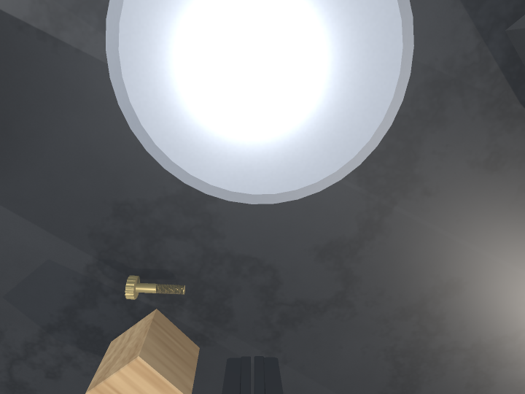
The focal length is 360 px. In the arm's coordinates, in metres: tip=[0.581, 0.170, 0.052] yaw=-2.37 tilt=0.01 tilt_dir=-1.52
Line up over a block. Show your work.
Block: pixel (148, 360)
Where the gripper would land: (250, 192)
Offset right in the picture ≈ -0.058 m
Offset up in the picture ≈ -0.087 m
Picture right, in the arm's axes = (cos(yaw), sin(yaw)) = (cos(-2.37), sin(-2.37)) = (-0.717, -0.697)
Picture up, in the arm's axes = (-sin(yaw), cos(yaw)) = (0.697, -0.717)
Move = offset right · picture right + offset up · picture up = -0.058 · (-0.717, -0.697) + (-0.087) · (0.697, -0.717) = (-0.019, 0.103) m
New position = tip + move = (0.581, 0.170) + (-0.019, 0.103) = (0.562, 0.273) m
Distance to move = √((-0.019)² + 0.103²) = 0.105 m
Lined up before moving (within 0.02 m)? 0.105 ≥ 0.02, so no
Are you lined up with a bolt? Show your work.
Bolt: pixel (149, 287)
Where the gripper would land: (250, 192)
Offset right in the picture ≈ -0.062 m
Offset up in the picture ≈ -0.060 m
Picture right, in the arm's axes = (cos(yaw), sin(yaw)) = (cos(-2.37), sin(-2.37)) = (-0.717, -0.697)
Picture up, in the arm's axes = (-sin(yaw), cos(yaw)) = (0.697, -0.717)
Move = offset right · picture right + offset up · picture up = -0.062 · (-0.717, -0.697) + (-0.060) · (0.697, -0.717) = (0.003, 0.086) m
New position = tip + move = (0.581, 0.170) + (0.003, 0.086) = (0.584, 0.256) m
Distance to move = √(0.003² + 0.086²) = 0.086 m
Lined up (within 0.02 m)? 0.086 ≥ 0.02, so no
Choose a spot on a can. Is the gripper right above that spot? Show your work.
Can: pixel (259, 88)
Where the gripper would land: (250, 192)
Offset right in the picture ≈ 0.001 m
Offset up in the picture ≈ 0.066 m
Picture right, in the arm's axes = (cos(yaw), sin(yaw)) = (cos(-2.37), sin(-2.37)) = (-0.717, -0.697)
Picture up, in the arm's axes = (-sin(yaw), cos(yaw)) = (0.697, -0.717)
Move = offset right · picture right + offset up · picture up = 0.001 · (-0.717, -0.697) + 0.066 · (0.697, -0.717) = (0.045, -0.048) m
New position = tip + move = (0.581, 0.170) + (0.045, -0.048) = (0.626, 0.122) m
Distance to move = √(0.045² + (-0.048)²) = 0.066 m
Lined up (within 0.02 m)? 0.066 ≥ 0.02, so no
